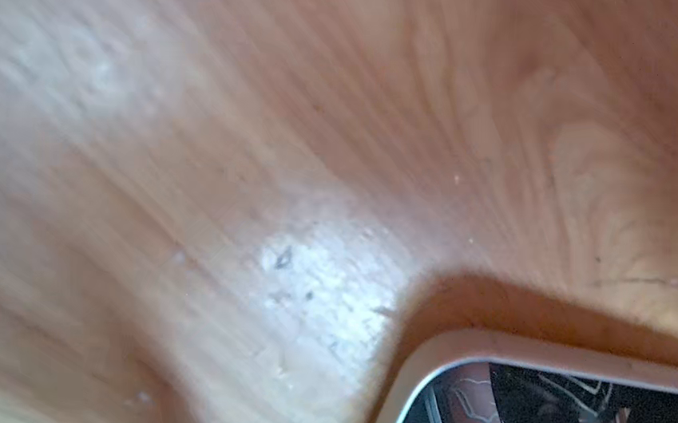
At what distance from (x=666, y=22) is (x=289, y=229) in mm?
68

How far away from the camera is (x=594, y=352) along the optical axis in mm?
107

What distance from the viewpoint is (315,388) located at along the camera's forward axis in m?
0.107

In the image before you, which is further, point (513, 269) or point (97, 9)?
point (513, 269)

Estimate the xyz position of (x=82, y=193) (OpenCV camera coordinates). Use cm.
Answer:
(-3.6, -0.2, 8.8)

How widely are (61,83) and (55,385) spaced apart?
0.051 meters

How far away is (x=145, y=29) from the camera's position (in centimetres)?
7.8

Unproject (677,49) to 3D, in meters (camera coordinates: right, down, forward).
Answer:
(0.055, -0.025, 0.079)

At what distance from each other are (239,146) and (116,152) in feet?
0.055

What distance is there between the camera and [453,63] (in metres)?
0.080

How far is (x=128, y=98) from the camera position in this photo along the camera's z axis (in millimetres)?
82

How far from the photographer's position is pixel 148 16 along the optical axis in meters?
0.077

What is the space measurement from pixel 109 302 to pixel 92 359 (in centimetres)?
1.2

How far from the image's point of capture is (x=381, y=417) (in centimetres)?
10.6

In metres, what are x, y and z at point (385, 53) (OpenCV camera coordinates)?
(0.007, -0.022, 0.079)

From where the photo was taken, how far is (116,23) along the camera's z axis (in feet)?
0.254

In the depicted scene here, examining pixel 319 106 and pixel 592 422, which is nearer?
pixel 319 106

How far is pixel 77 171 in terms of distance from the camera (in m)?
0.086

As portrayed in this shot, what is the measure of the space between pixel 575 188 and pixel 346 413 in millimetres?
62

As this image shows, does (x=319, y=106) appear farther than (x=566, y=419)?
No
